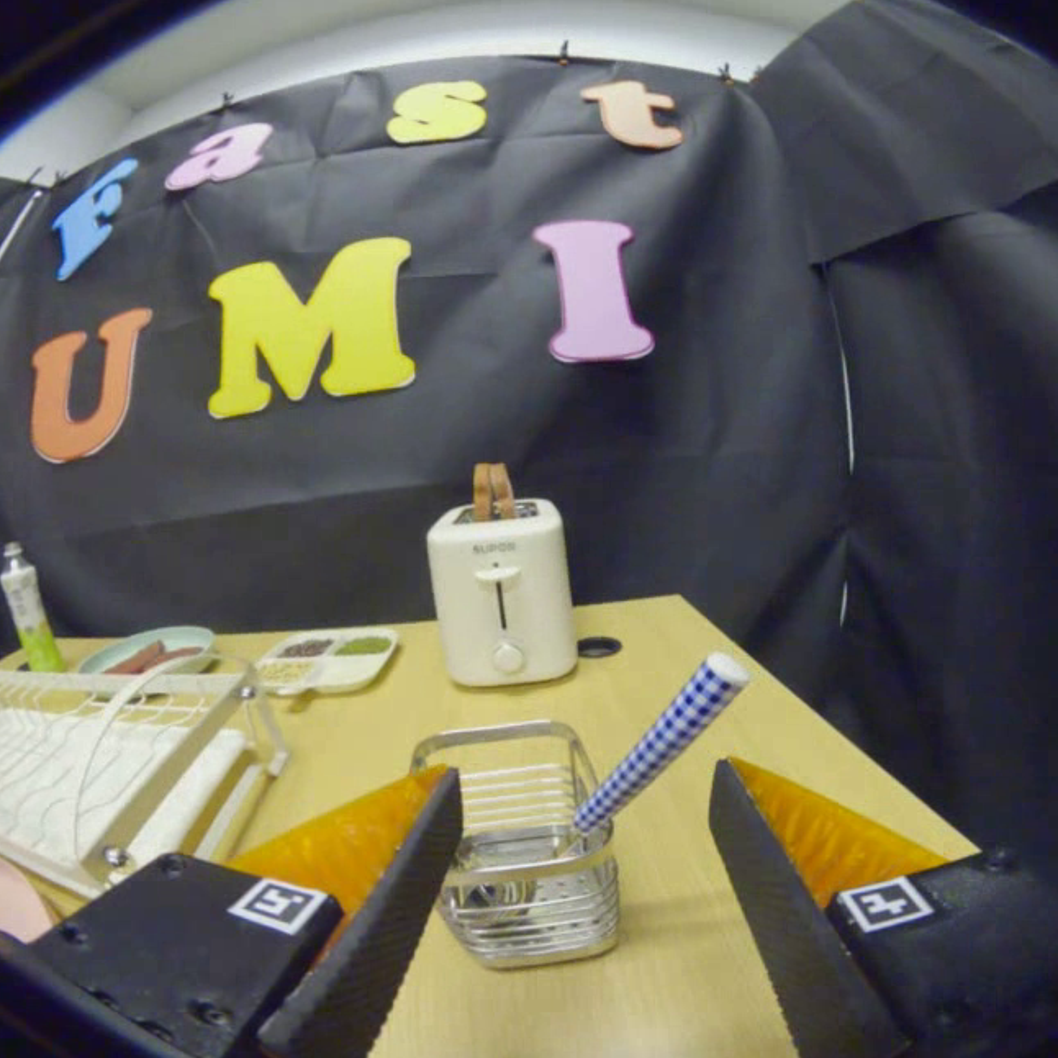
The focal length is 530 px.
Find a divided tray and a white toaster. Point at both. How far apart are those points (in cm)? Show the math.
Divided tray: pixel (328, 659), depth ≈ 51.9 cm
White toaster: pixel (501, 596), depth ≈ 43.3 cm
Gap across the image ≈ 23.1 cm
Depth gap = 51.9 - 43.3 = 8.6 cm
Total distance = √(gap across the image² + depth gap²) = √(23.1² + 8.6²) = 24.6 cm
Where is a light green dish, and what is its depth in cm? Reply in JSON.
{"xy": [148, 652], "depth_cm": 49.8}
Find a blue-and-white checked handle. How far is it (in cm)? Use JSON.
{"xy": [669, 742], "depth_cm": 13.6}
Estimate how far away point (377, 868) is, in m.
0.085
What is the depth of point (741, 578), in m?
0.837
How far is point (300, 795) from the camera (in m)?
0.287
